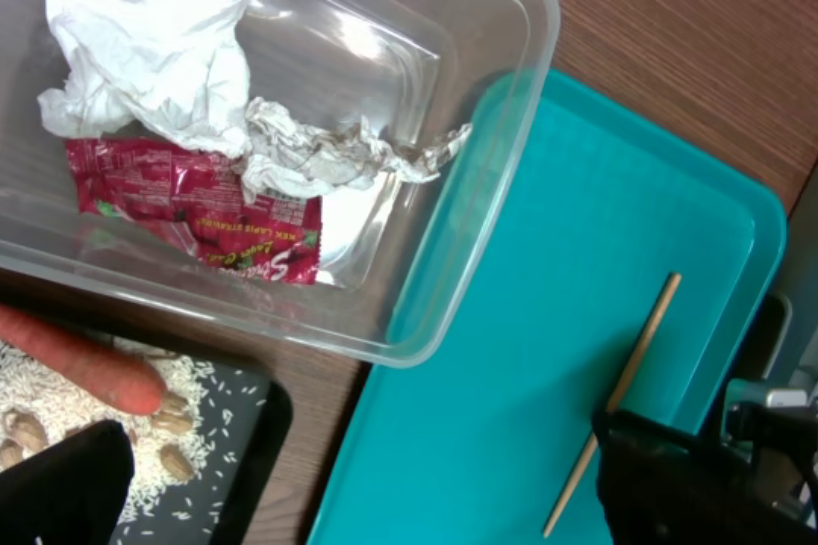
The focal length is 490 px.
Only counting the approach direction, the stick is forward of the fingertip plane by 27.9 cm.
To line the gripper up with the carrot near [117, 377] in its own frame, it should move 13.6 cm to the left and 9.7 cm down.
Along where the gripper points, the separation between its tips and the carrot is 14.5 cm.
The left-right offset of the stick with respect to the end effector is 24.6 cm to the right.
